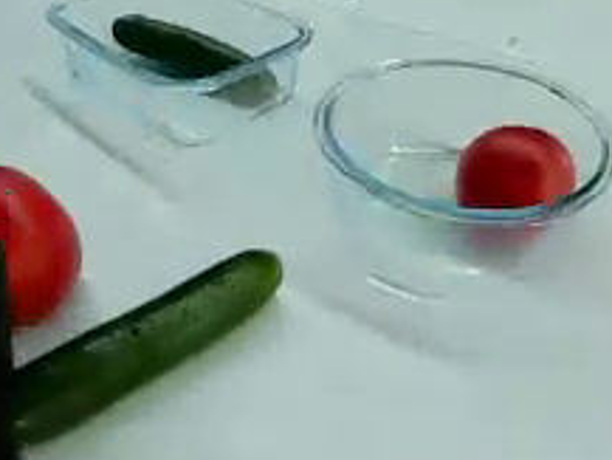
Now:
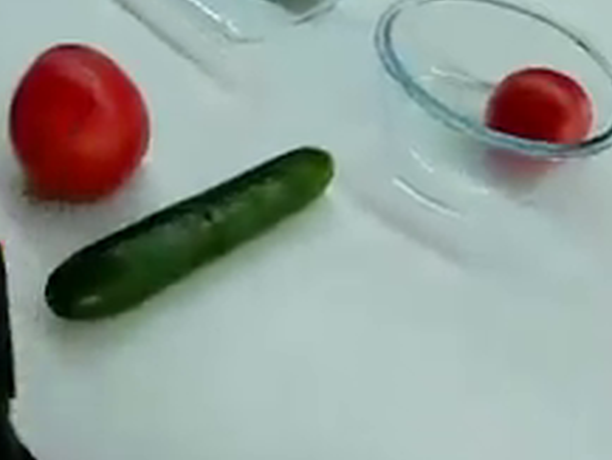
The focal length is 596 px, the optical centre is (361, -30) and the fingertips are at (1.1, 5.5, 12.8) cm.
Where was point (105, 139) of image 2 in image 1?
[28, 260]
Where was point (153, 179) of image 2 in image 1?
[91, 298]
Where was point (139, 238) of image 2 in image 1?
[65, 360]
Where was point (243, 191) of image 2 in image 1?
[176, 304]
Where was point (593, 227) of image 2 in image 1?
[587, 284]
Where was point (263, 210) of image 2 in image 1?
[203, 321]
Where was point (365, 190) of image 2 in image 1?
[327, 289]
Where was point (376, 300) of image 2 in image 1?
[341, 408]
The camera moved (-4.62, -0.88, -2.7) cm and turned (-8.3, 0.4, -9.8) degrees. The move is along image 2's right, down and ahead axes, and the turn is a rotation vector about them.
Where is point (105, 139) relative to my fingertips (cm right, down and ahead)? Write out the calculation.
In image 1: (28, 260)
Lens distortion: too large to triangulate
Estimated depth ≈ 24.2 cm
Right of the camera ≈ -11.5 cm
Down from the camera ≈ 7.6 cm
From the fingertips = (right, down, depth) - fingertips = (-11.5, 7.6, 24.2) - (1.1, 5.5, 12.8) = (-12.6, 2.1, 11.4) cm
Would closing now pinch that exact spot? no
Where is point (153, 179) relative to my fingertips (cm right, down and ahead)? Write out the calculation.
In image 1: (91, 298)
Lens distortion: too large to triangulate
Estimated depth ≈ 28.4 cm
Right of the camera ≈ -10.8 cm
Down from the camera ≈ 10.9 cm
From the fingertips = (right, down, depth) - fingertips = (-10.8, 10.9, 28.4) - (1.1, 5.5, 12.8) = (-11.9, 5.4, 15.6) cm
Would closing now pinch that exact spot? no
